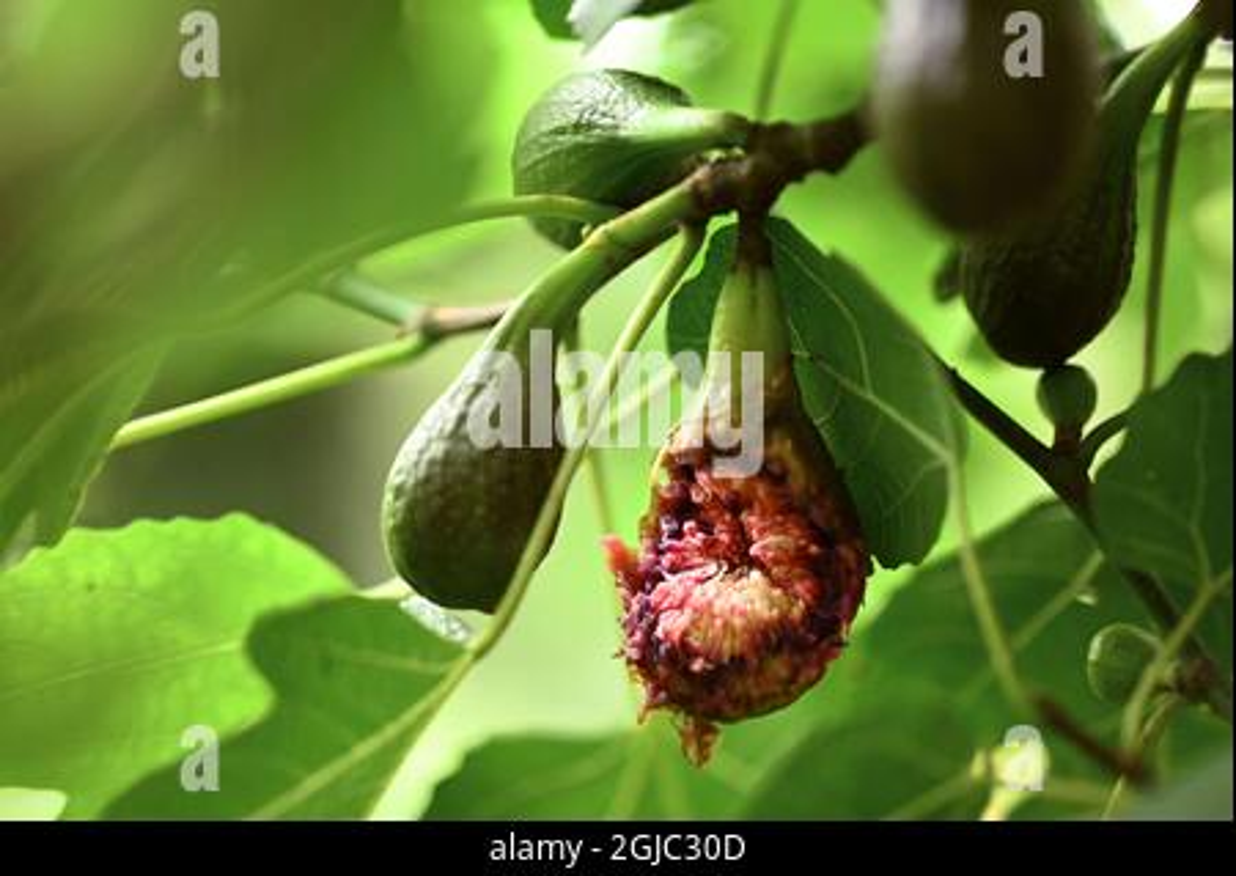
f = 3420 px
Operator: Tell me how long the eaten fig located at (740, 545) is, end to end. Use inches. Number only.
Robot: 3
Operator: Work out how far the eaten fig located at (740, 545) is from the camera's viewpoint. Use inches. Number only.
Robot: 22
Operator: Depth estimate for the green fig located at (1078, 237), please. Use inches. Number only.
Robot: 22
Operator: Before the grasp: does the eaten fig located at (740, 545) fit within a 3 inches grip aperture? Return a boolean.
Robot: true
